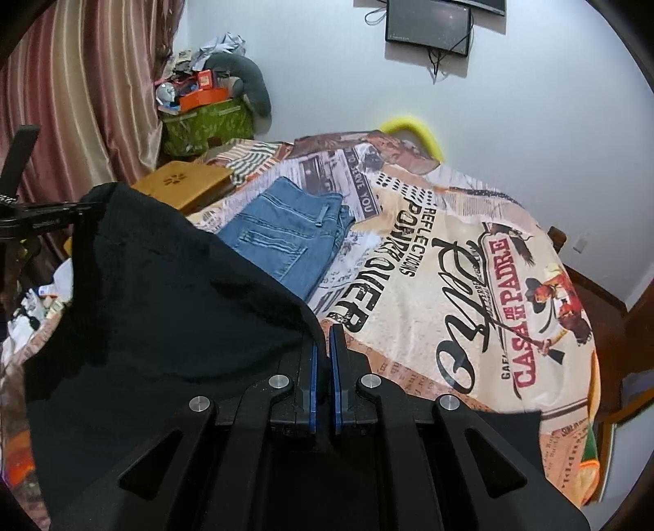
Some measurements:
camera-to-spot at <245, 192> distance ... 20.3 in
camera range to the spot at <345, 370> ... 3.3 in
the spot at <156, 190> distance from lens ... 24.0 in
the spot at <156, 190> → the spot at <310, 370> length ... 29.9 in
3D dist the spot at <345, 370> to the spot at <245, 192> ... 20.0 in
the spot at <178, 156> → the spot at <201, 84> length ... 20.4 in
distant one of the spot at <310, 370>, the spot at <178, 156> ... the spot at <178, 156>
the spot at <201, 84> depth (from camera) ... 39.6 in
